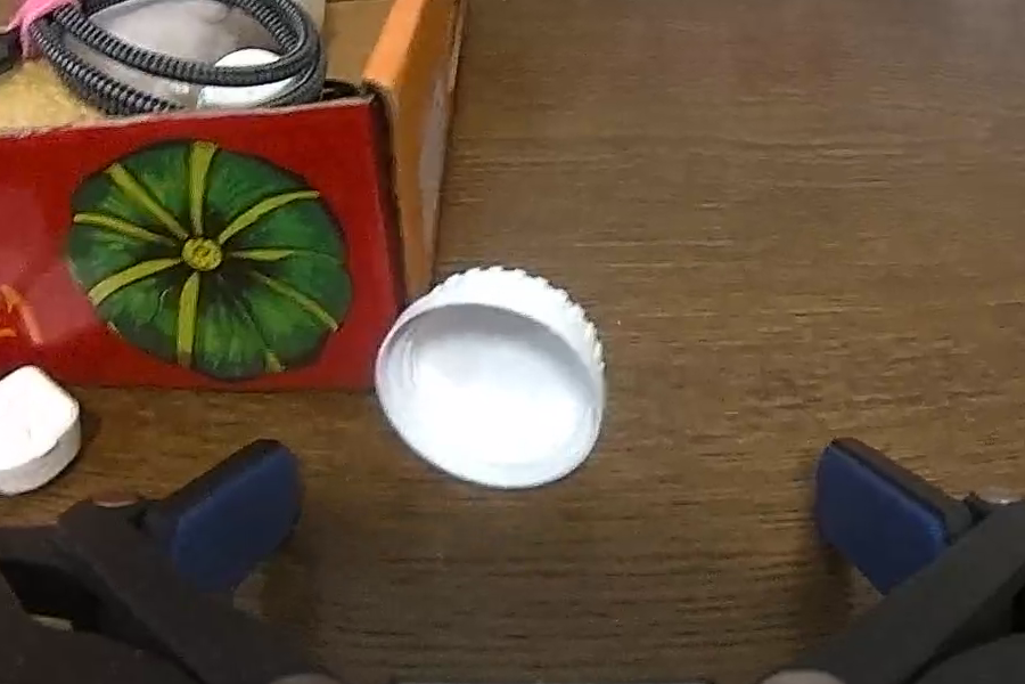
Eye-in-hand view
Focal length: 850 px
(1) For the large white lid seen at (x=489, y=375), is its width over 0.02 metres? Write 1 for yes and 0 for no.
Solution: 1
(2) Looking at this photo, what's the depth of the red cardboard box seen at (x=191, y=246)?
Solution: 14.9 centimetres.
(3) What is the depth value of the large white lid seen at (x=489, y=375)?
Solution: 15.0 centimetres.
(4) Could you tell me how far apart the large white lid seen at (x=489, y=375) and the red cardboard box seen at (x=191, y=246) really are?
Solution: 6.1 centimetres.
